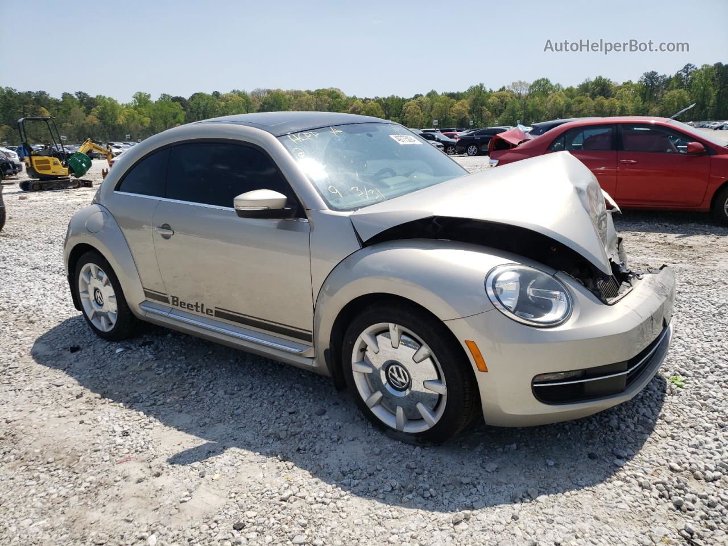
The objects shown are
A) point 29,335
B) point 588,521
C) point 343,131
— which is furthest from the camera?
point 29,335

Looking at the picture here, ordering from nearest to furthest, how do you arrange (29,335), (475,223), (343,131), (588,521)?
(588,521) → (475,223) → (343,131) → (29,335)

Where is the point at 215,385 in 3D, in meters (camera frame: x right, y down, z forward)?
(-1.02, 0.77, 3.72)

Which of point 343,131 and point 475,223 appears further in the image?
point 343,131

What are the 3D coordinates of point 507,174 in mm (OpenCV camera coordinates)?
(871, -595, 3301)

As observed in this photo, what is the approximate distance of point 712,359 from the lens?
3.63 meters

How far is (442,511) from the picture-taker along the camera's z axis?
7.82 ft

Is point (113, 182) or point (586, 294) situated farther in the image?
point (113, 182)

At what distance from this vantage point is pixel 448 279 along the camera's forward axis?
8.28 feet

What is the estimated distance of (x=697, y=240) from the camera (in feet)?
23.5

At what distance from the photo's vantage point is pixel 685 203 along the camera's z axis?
793 centimetres

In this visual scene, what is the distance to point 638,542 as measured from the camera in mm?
2133

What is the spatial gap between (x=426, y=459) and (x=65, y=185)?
773 inches

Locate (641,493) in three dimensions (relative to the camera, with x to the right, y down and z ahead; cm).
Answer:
(123, 98, 241)

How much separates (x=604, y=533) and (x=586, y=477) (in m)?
0.37

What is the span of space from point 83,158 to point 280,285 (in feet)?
68.4

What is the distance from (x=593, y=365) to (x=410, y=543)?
3.66 feet

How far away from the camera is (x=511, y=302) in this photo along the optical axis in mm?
2451

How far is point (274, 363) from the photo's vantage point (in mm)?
3984

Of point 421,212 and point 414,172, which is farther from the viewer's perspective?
point 414,172

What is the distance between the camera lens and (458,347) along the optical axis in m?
2.55

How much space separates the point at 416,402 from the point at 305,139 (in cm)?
177

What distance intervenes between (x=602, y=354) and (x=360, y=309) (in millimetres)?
1198
